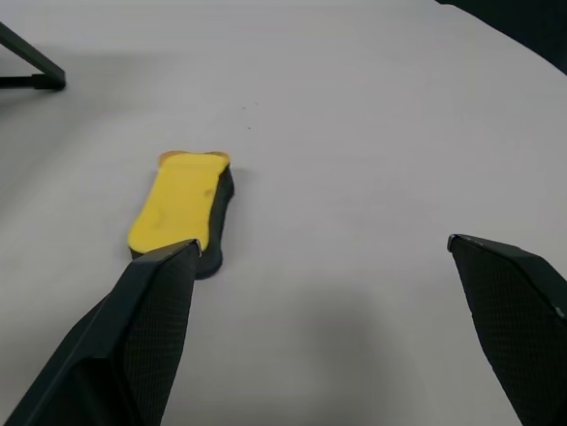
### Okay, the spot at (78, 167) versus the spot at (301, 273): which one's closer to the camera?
the spot at (301, 273)

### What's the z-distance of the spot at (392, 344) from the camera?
13.1 cm

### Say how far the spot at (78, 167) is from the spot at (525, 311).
21.1 cm

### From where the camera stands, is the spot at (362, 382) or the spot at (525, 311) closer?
the spot at (525, 311)

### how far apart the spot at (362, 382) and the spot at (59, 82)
27.2 cm

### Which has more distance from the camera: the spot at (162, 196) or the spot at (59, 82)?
the spot at (59, 82)

